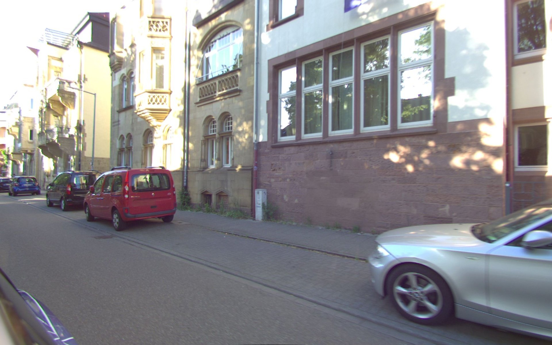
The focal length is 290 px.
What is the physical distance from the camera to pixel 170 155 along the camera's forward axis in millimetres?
14340

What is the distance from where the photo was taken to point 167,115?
535 inches

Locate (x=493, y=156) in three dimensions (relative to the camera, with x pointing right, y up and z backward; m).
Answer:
(4.38, 0.28, -5.66)

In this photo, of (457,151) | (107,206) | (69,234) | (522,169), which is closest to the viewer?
(457,151)

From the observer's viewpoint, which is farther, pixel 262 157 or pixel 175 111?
pixel 175 111

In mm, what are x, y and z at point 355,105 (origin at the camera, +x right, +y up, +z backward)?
(2235, 1713, -7671)

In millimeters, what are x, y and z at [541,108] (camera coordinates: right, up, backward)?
(6089, 1381, -6470)

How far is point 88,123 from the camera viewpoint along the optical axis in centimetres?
2313

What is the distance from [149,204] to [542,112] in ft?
33.6

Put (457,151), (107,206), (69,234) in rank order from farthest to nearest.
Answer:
(107,206) > (69,234) > (457,151)

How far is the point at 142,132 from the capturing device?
15.3 m

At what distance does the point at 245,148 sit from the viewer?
33.9 feet

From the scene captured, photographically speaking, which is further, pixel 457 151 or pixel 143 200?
pixel 143 200

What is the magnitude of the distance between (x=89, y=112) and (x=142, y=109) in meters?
13.3

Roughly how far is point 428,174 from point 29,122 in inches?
1637

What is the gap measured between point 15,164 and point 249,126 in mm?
47773

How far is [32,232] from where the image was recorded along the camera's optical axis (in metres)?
8.20

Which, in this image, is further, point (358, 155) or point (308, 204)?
point (308, 204)

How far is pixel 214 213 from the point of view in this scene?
436 inches

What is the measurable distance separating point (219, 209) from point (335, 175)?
16.2ft

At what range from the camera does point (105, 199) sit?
8.88m

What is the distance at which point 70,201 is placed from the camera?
12.7 metres

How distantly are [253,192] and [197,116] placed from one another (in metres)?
4.62
